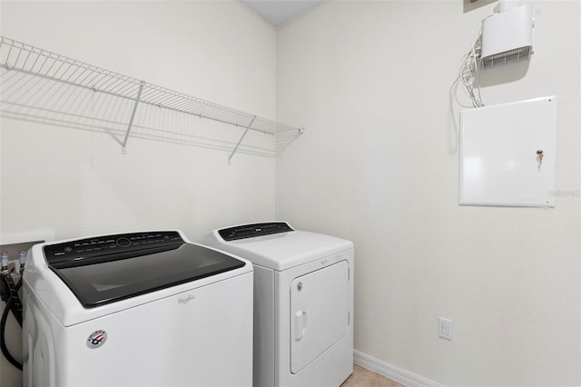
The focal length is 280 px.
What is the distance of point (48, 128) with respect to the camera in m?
1.35

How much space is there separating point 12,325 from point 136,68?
56.8 inches

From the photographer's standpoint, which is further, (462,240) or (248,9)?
(248,9)

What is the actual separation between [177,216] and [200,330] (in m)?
0.95

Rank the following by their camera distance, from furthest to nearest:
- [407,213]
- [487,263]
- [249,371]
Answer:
[407,213]
[487,263]
[249,371]

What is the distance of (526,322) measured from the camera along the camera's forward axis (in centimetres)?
146

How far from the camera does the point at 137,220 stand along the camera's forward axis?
1.67m

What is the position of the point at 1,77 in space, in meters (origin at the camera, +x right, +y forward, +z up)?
(-1.29, 1.23, 0.51)

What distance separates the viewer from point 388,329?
1.94 meters

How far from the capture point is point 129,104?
163cm

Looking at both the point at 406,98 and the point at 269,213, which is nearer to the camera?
the point at 406,98

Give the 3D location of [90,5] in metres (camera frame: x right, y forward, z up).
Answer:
(-1.06, 1.46, 0.99)

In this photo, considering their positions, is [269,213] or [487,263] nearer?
[487,263]

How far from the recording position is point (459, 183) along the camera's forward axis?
1.64 metres

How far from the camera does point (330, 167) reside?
7.33 feet

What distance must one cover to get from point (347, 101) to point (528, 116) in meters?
1.11

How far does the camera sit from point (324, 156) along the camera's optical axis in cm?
227

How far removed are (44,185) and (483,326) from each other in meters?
2.44

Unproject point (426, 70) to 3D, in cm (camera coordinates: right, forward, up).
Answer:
(87, 178, 79)

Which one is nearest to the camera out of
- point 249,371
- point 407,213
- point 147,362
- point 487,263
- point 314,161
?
point 147,362

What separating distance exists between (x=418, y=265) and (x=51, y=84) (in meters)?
2.30

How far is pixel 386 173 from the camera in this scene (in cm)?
194

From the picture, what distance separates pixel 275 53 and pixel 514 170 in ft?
7.05
